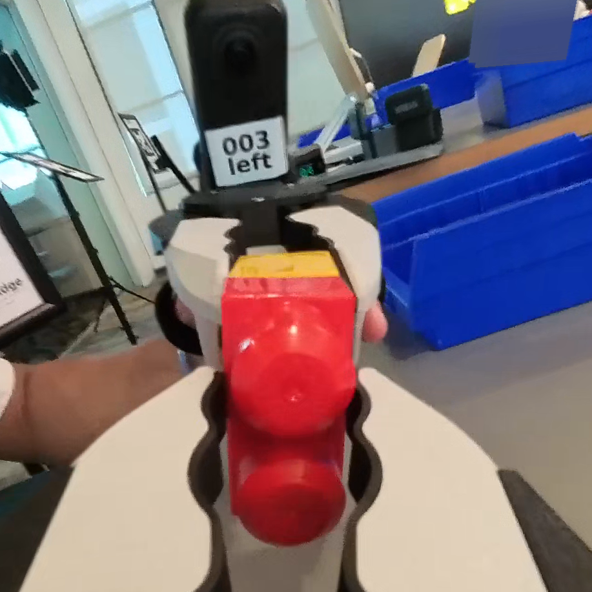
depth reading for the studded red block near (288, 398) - 10.8cm.
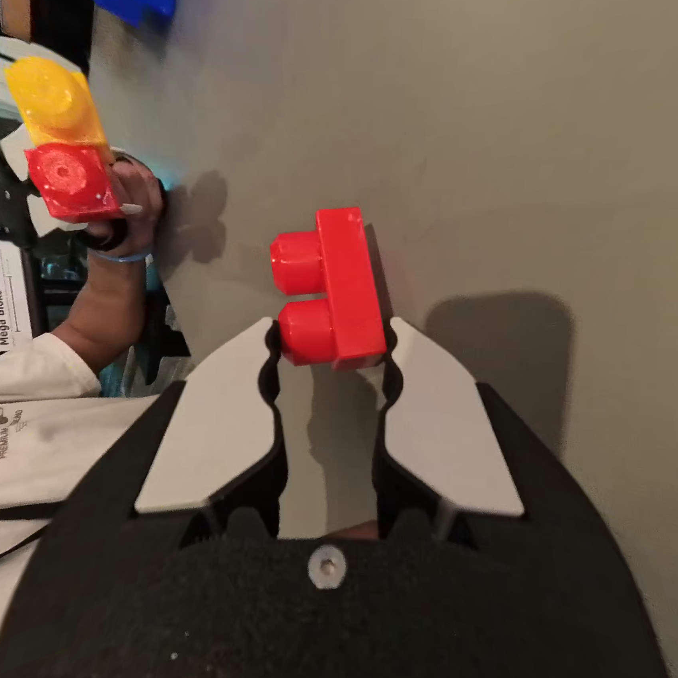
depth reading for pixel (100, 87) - 48.8cm.
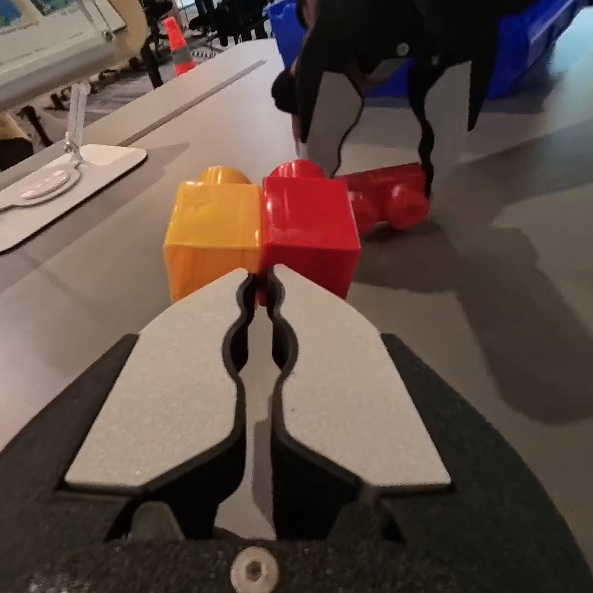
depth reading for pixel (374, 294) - 24.9cm.
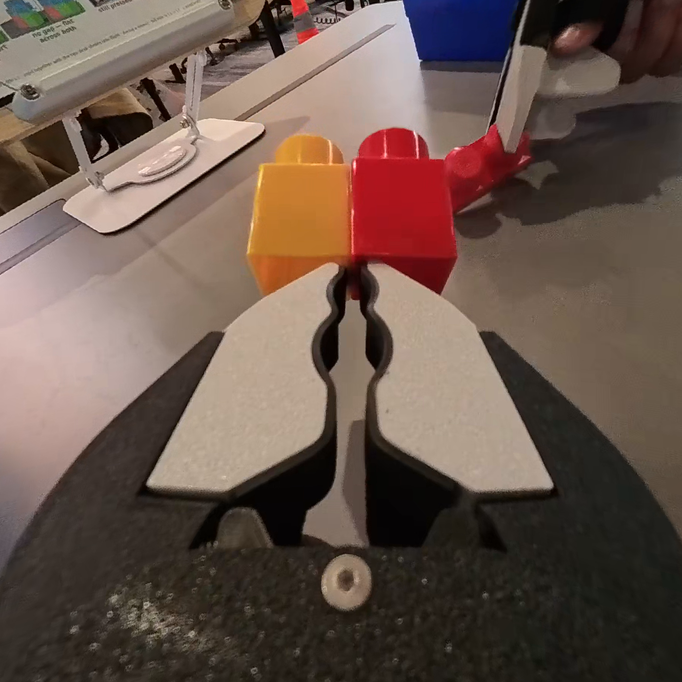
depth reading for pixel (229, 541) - 6.0cm.
